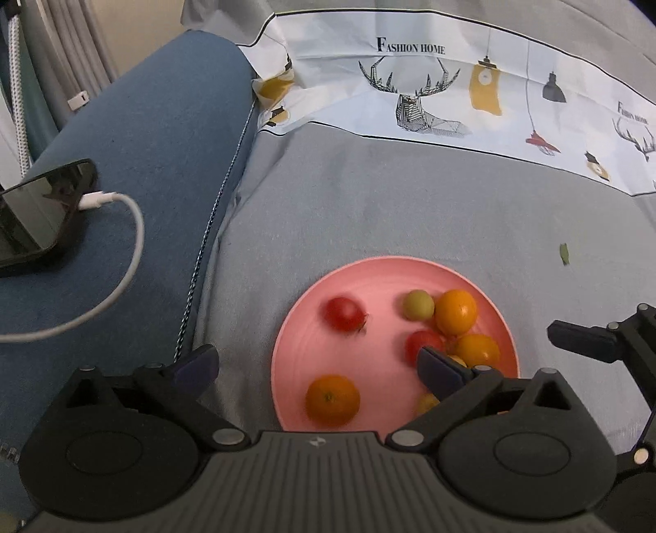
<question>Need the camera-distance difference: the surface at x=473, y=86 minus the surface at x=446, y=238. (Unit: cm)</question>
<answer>12.7 cm</answer>
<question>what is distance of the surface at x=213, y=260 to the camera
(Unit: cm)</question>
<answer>26.8 cm</answer>
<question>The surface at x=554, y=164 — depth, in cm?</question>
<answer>37.1 cm</answer>
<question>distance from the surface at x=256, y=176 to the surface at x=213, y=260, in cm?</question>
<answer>13.7 cm</answer>
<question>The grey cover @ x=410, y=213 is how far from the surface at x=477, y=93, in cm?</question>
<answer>34.6 cm</answer>
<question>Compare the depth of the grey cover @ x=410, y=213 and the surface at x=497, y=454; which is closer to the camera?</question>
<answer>the surface at x=497, y=454</answer>
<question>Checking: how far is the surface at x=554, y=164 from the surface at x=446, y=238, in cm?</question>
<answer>29.9 cm</answer>
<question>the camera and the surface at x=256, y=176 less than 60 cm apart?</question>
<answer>yes</answer>
